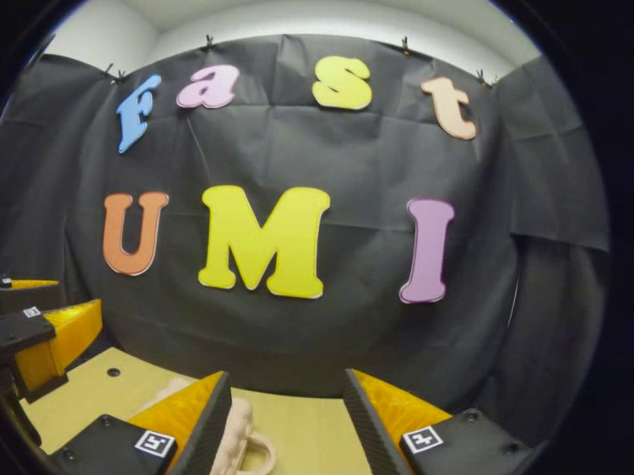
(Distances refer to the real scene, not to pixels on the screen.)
the spot at pixel (231, 189) distance from the spot at pixel (147, 189) - 30.9 cm.
the spot at pixel (246, 94) distance from the spot at pixel (252, 71) - 12.4 cm.
the spot at pixel (266, 383) distance from the spot at pixel (358, 201) - 66.5 cm.
the spot at pixel (231, 189) camera distance - 73.5 cm.
the spot at pixel (246, 94) z-depth - 74.4 cm.
the spot at pixel (266, 383) z distance from camera - 72.9 cm.
